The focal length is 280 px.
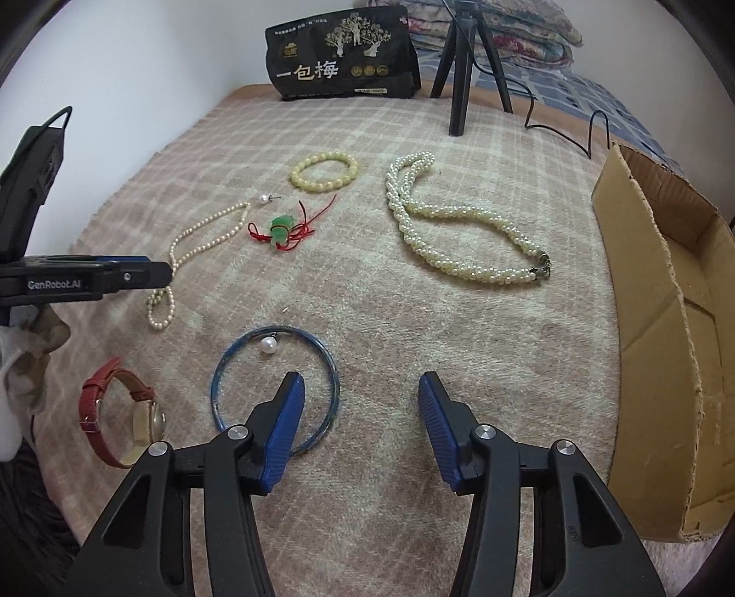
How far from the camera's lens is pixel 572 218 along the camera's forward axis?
0.166 m

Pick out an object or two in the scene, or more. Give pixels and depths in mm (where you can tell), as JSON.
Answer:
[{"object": "pink plaid blanket", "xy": [459, 331], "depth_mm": 135}, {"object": "blue bangle", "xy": [275, 381]}, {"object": "twisted multi-strand pearl necklace", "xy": [459, 239]}]

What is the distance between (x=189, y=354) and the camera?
5.82 inches

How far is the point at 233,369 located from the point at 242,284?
0.056m

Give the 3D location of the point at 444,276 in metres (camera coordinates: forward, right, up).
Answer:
(0.153, 0.046, 0.016)

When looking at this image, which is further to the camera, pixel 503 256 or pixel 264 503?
pixel 503 256

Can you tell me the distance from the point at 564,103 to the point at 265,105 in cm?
59.9

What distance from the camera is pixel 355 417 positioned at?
120 millimetres

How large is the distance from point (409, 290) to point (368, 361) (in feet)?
0.147

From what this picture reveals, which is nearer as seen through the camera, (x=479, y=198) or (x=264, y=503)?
(x=264, y=503)

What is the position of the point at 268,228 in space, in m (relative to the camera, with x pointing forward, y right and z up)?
(0.194, -0.068, 0.056)

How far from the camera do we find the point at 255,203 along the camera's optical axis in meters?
0.213

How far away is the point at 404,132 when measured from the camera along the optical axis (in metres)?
0.250

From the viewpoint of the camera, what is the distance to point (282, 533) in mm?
94

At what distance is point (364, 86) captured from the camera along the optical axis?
0.311 metres

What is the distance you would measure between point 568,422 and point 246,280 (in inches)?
7.88

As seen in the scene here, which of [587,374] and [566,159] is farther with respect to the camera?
[566,159]

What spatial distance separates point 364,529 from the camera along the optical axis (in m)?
0.093
